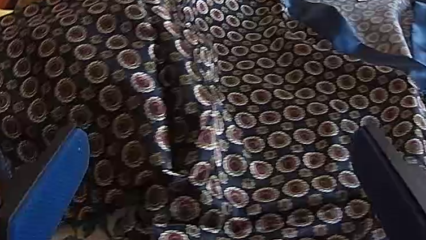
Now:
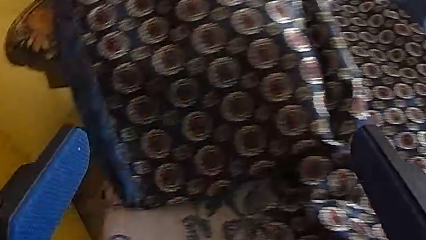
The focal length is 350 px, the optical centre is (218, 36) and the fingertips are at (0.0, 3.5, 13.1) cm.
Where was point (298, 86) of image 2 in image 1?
[141, 124]
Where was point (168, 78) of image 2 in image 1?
[39, 125]
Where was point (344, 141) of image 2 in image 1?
[185, 170]
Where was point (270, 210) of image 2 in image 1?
[129, 232]
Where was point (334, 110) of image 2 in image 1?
[181, 143]
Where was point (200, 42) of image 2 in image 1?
[58, 94]
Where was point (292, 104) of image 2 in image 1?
[134, 140]
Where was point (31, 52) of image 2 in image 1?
out of view
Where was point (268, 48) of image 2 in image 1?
[112, 94]
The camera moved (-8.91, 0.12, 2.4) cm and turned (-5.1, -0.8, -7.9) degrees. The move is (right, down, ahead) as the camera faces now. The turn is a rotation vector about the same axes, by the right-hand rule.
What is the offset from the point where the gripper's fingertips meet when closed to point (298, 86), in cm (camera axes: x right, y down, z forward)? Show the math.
In image 1: (141, 124)
Lens distortion: small
Without the rotation = (141, 124) rotated by (5.1, 0.8, 7.9) degrees = (138, 81)
Shift in x = 138 − 298 = -160 px
Pixels from centre = 138 − 218 = -80 px
Depth = (focal length × move right − pixels from centre × move ahead) / shift = (350 × (-8.91) − (-80) × 2.4) / (-160) = (-3118.5 − (-192)) / (-160) = -2926.5 / (-160) = 18.3 cm
Right of the camera = (x − centre x) × depth / focal length = (298 − 218) × 18.3 / 350 = 4.2 cm
Down from the camera = (y − centre y) × depth / focal length = (86 − 36) × 18.3 / 350 = 2.6 cm
Offset = (right, down, depth) − fingertips = (4.2, 2.6, 18.3) − (0.0, 3.5, 13.1) = (4.2, -0.9, 5.2) cm
Between the fingers? no
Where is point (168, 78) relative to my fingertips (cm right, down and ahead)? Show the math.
In image 1: (39, 125)
Lens distortion: too large to triangulate
Depth ≈ 17.5 cm
Right of the camera = (x − centre x) × depth / focal length = (168 − 218) × 17.5 / 350 = -2.5 cm
Down from the camera = (y − centre y) × depth / focal length = (78 − 36) × 17.5 / 350 = 2.1 cm
Offset = (right, down, depth) − fingertips = (-2.5, 2.1, 17.5) − (0.0, 3.5, 13.1) = (-2.5, -1.4, 4.4) cm
Between the fingers? no
